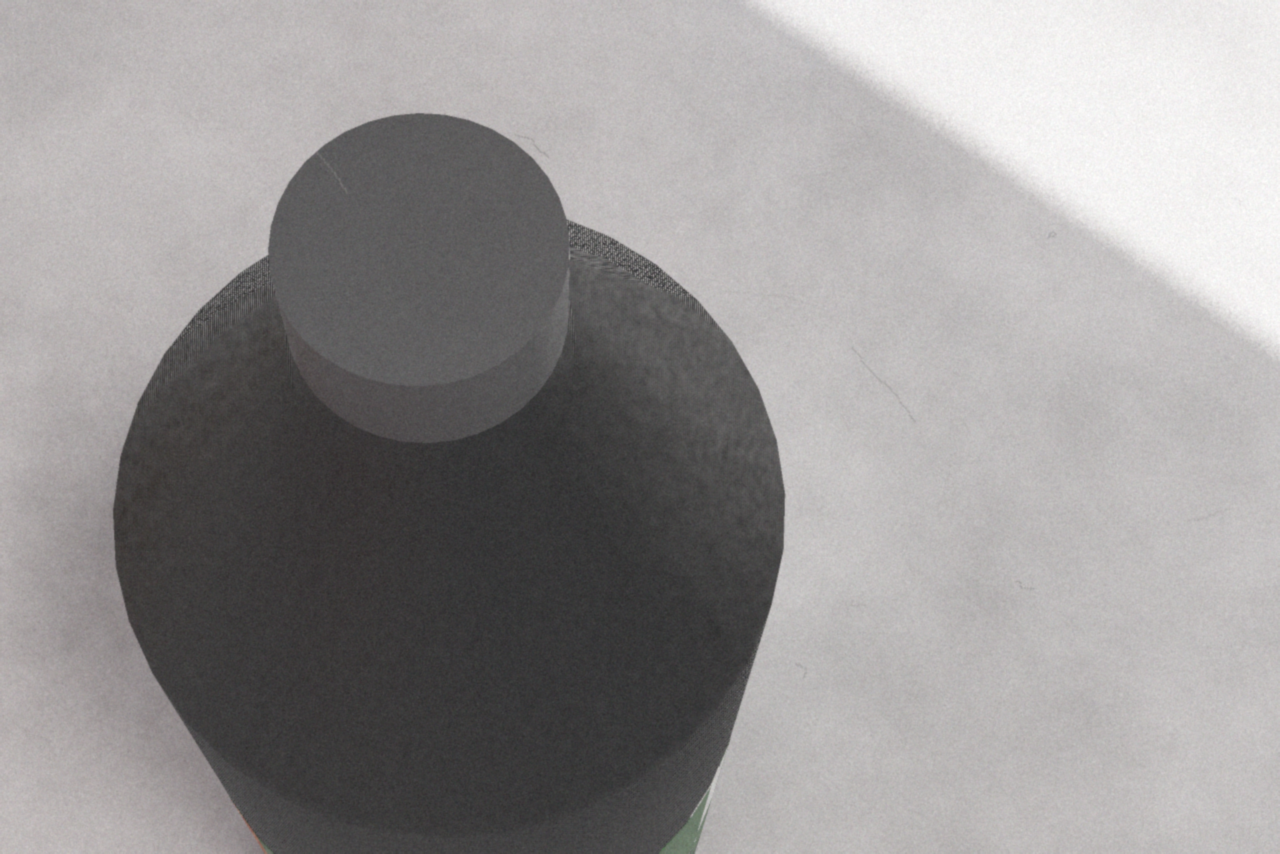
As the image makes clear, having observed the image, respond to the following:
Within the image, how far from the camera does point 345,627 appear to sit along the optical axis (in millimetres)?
267

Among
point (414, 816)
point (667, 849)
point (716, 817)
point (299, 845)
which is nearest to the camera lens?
point (414, 816)

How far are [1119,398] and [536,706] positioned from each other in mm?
319

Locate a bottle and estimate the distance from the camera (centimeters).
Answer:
[451, 518], 25.4 centimeters

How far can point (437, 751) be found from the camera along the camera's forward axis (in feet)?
0.915

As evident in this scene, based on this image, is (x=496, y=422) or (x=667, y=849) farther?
(x=667, y=849)

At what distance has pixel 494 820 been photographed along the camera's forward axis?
0.288 meters

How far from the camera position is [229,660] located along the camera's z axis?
0.923 ft

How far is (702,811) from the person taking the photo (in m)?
0.388

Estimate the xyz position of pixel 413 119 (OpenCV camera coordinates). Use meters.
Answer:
(-0.023, -0.031, 0.237)

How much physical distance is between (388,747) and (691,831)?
0.123 metres

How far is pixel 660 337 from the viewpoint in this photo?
0.283m

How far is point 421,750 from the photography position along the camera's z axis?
27.9 cm

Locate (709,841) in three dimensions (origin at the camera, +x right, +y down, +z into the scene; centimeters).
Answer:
(1.6, 9.3, 52.4)

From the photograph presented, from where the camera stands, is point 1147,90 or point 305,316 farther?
point 1147,90

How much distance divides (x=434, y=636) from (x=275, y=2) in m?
0.363

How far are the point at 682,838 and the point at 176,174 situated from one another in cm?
26.7

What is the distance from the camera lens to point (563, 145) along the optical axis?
0.585 metres
